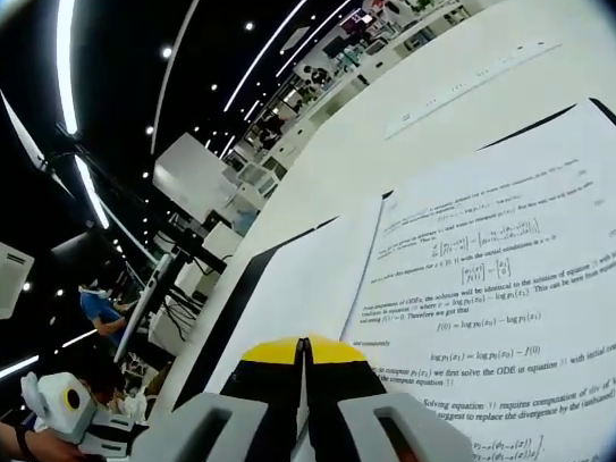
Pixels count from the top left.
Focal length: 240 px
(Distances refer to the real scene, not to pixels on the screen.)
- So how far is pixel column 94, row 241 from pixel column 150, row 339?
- 83.8 cm
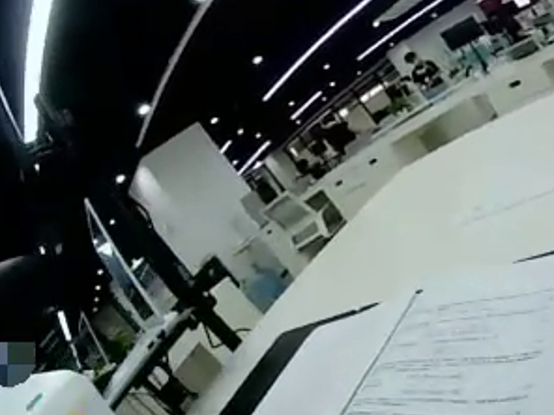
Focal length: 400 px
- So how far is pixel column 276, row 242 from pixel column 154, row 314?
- 316.3 cm
